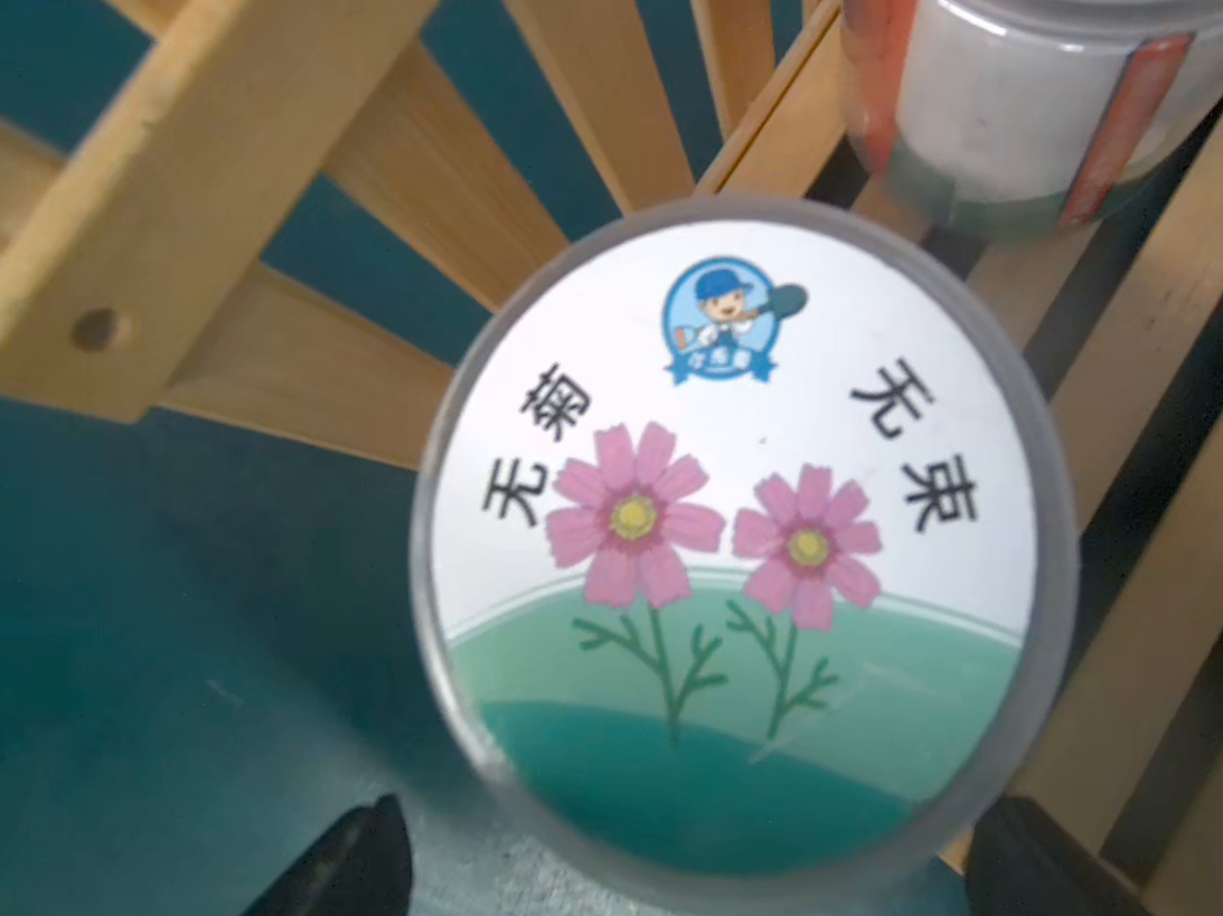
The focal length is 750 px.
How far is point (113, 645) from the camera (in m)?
0.227
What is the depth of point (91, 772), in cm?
22.1
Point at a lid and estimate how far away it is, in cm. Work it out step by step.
Location: (746, 543)
Edge pixels: (414, 562), (1074, 552)
Apparent size = sqrt((1074 - 414)**2 + (562 - 552)**2) = 660 px
Real size ~ 8.2 cm
Distance = focal length * real size / apparent size = 750 * 8.2 / 660 = 9.3 cm
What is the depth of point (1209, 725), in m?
0.168
